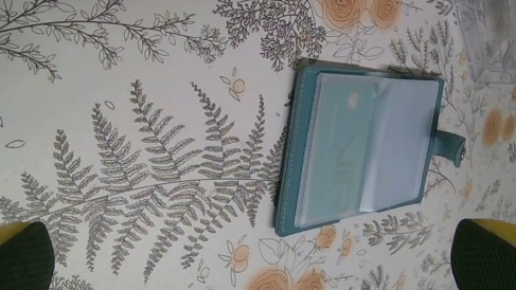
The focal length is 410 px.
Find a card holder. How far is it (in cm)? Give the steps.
Location: (367, 147)
Opposite edges: (365, 212), (383, 71)
Size in the image = √((383 − 365)² + (212 − 71)²) = 142 px
True size ≈ 10.0 cm
Depth = focal length × true size ÷ size in the image = 410 × 10.0 ÷ 142 = 28.9 cm
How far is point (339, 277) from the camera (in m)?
0.301
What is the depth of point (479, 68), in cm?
36.6
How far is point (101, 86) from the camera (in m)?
0.175
